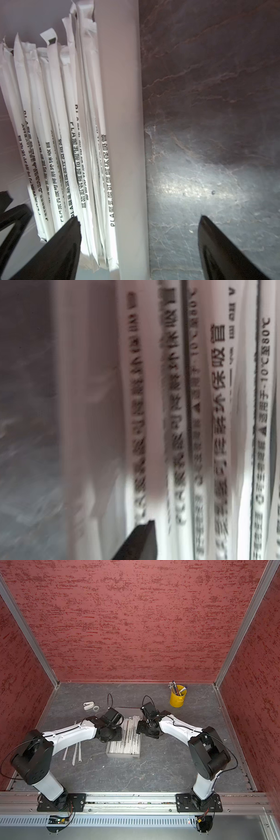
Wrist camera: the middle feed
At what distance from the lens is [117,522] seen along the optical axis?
0.139m

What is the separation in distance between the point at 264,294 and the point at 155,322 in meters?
0.042

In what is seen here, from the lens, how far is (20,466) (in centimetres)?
14.4

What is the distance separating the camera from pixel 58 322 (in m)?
0.126

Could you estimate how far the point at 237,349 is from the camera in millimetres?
106

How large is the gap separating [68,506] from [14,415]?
0.042 m

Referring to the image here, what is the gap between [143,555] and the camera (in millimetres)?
92

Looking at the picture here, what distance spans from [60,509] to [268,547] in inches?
3.61

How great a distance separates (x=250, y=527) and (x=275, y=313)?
3.34 inches

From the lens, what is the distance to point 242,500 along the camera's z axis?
12.4cm

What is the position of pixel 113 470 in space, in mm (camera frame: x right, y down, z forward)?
(-9, 18, 133)

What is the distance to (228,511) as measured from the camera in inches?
4.94

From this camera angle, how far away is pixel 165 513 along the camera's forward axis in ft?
0.430

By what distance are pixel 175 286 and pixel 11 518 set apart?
11.3 centimetres

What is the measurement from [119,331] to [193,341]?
0.028 meters

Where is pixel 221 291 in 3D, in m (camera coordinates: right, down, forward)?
(0.029, -0.044, 0.100)

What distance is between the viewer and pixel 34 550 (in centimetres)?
15.4

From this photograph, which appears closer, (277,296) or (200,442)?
(277,296)

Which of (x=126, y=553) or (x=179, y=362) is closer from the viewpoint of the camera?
(x=126, y=553)

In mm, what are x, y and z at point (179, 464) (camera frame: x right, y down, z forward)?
(17, 16, 125)
